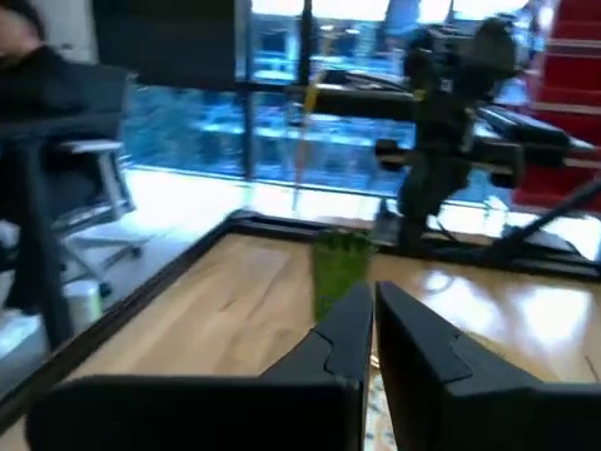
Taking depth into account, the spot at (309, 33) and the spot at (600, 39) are 6.9 feet apart.
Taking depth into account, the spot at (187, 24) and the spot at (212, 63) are 1.0 feet apart.
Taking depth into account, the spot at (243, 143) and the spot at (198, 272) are 9.8 feet apart.
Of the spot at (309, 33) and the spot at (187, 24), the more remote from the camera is the spot at (187, 24).
